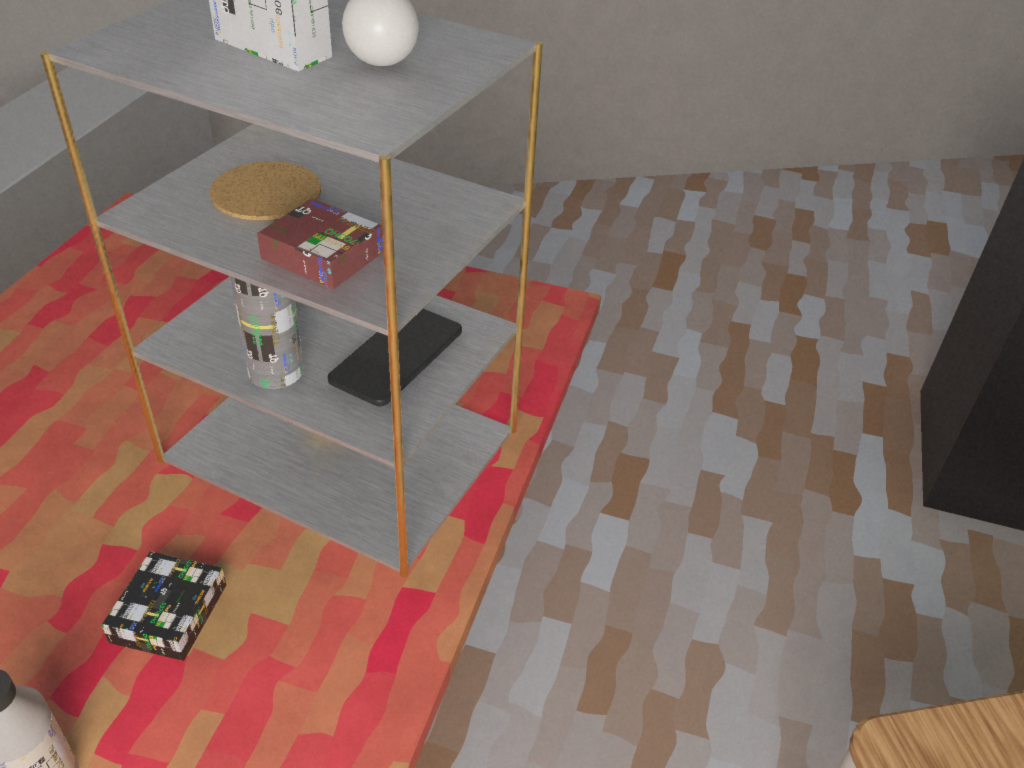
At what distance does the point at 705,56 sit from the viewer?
2.875 m

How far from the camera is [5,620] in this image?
88.9 cm

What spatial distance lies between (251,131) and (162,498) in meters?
0.397

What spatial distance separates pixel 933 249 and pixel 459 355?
234.3 cm

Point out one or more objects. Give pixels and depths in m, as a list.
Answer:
- ball (380, 30): 0.715 m
- can (268, 335): 0.865 m

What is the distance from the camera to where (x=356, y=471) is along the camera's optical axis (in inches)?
41.07

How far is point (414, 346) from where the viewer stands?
95.8 centimetres

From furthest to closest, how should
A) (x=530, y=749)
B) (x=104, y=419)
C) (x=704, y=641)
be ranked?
(x=704, y=641)
(x=530, y=749)
(x=104, y=419)

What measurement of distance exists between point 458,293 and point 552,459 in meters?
0.887

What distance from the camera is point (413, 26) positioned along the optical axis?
73.0 centimetres

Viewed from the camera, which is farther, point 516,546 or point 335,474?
point 516,546

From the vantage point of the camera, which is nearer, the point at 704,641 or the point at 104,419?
the point at 104,419

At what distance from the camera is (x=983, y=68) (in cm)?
309.2

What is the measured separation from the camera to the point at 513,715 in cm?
165.9

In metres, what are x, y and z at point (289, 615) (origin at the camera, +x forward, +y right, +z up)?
(0.907, -0.213, -0.221)

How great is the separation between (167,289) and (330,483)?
0.440 metres

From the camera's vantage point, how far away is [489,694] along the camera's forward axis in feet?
5.536

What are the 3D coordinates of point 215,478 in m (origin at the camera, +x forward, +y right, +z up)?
(1.026, -0.320, -0.102)
